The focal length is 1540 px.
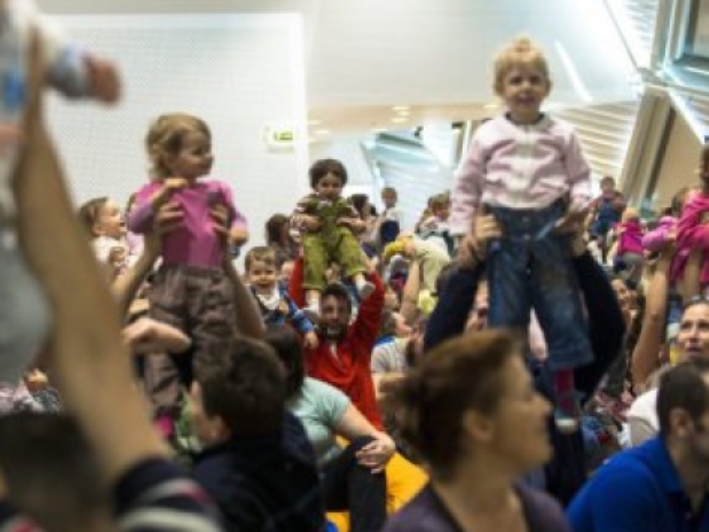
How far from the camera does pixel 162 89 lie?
1784cm

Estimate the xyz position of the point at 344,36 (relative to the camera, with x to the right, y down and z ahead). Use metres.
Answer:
(-0.13, -2.97, 19.87)

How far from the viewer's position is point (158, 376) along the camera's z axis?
4.85 meters

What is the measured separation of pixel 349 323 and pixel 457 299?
361cm

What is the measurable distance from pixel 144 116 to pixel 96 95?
1579 centimetres

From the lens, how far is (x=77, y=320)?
7.01ft

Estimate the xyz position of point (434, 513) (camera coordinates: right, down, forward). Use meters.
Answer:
(0.19, 0.57, 3.57)

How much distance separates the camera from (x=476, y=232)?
489 cm

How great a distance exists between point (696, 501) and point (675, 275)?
2648 mm

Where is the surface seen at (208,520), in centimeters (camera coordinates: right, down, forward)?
(-20, 34, 209)

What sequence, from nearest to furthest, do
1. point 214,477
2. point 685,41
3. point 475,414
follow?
1. point 475,414
2. point 214,477
3. point 685,41

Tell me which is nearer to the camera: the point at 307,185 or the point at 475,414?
the point at 475,414

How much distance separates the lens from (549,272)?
4.84 m

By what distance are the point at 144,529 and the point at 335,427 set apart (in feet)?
13.6

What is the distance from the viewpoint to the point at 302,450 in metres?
4.51

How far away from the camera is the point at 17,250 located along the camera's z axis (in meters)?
2.13

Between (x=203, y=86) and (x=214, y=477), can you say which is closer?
(x=214, y=477)

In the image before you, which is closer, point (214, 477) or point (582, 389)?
point (214, 477)

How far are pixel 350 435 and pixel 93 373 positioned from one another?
4203 mm

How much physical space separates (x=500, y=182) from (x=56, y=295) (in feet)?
10.00

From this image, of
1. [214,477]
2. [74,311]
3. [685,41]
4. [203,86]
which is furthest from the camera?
[685,41]

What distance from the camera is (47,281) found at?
7.00ft

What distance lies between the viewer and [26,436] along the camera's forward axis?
216 centimetres
